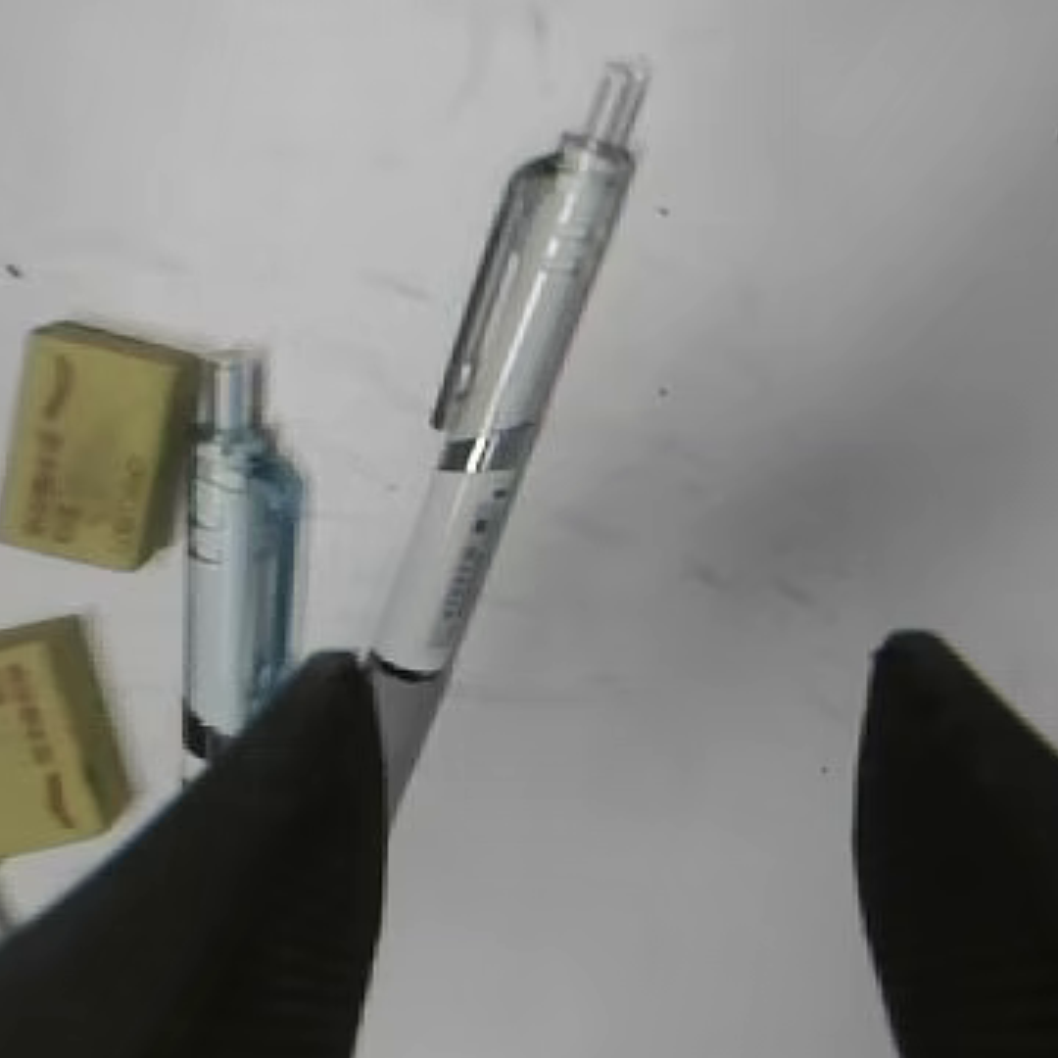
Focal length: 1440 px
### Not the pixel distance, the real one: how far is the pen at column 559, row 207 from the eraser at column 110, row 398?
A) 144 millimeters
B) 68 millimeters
B

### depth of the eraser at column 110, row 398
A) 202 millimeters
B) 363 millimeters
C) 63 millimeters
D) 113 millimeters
A

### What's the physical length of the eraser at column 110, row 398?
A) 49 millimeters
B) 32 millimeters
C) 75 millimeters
B

